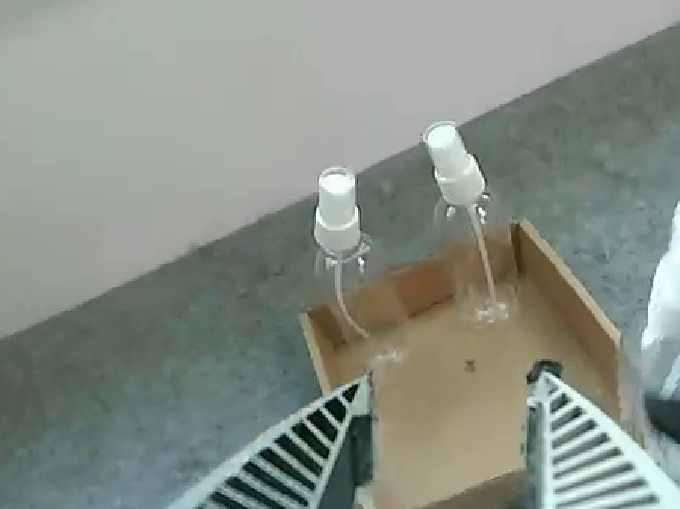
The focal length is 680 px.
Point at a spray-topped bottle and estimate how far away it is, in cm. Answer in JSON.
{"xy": [358, 293], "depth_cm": 37.5}
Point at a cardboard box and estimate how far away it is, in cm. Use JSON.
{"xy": [449, 468], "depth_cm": 36.5}
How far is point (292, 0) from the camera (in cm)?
45.9
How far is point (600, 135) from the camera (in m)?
0.498
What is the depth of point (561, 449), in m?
0.104
